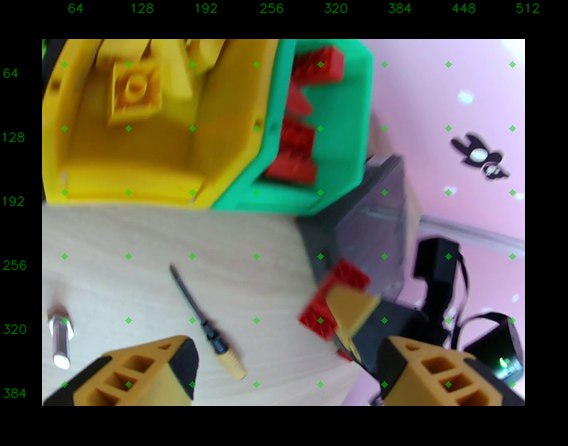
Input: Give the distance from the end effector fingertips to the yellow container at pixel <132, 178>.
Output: Around 119 millimetres, I'd say.
